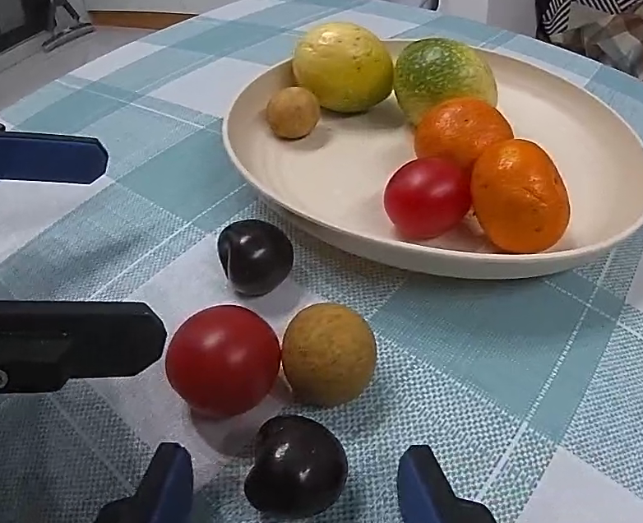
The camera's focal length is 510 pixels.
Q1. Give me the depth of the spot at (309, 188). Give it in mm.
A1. 219 millimeters

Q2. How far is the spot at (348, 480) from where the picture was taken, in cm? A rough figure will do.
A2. 13 centimeters

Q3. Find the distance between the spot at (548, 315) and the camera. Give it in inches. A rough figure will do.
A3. 7 inches

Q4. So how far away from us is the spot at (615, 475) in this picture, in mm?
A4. 122 millimeters

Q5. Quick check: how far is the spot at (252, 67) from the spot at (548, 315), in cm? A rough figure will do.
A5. 26 centimeters

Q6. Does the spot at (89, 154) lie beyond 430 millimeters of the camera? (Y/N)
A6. N

